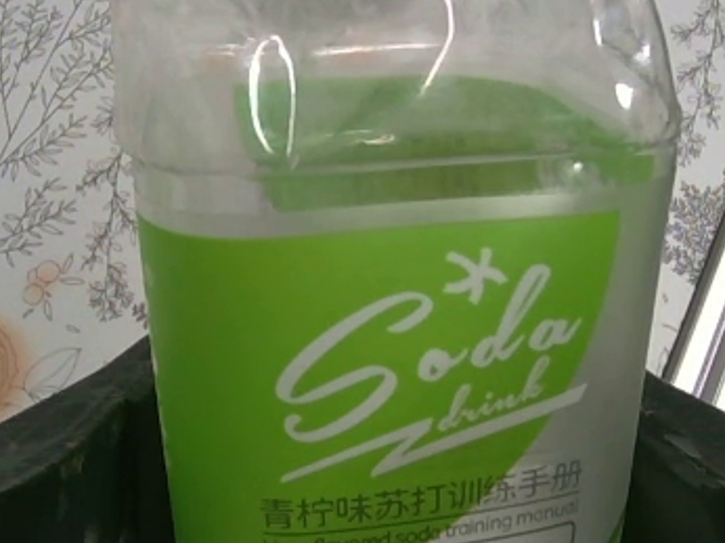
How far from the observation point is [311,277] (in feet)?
0.23

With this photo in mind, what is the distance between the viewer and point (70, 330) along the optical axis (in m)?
0.33

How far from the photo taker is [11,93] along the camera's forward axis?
343 mm

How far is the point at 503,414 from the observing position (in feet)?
0.25

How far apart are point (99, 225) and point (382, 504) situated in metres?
0.29

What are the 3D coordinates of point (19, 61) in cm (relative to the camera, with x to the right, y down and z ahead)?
(-14.6, -8.9, 34.5)

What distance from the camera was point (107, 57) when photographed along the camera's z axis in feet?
1.14

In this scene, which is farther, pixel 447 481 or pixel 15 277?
pixel 15 277

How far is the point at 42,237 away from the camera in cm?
33.6

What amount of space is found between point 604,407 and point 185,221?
0.04 metres

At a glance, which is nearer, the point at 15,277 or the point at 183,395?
the point at 183,395

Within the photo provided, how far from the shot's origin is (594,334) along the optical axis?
7.7 cm

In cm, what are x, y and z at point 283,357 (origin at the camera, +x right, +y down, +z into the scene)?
(-0.7, 0.7, 7.2)

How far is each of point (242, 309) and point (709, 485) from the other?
0.04 metres

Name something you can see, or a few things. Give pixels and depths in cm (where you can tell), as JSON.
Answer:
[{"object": "clear bottle", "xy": [386, 118]}, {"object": "lime-green label", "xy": [386, 351], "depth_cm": 7.1}]

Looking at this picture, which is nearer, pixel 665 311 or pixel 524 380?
pixel 524 380

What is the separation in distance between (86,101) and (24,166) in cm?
3.7

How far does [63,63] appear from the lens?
345 millimetres
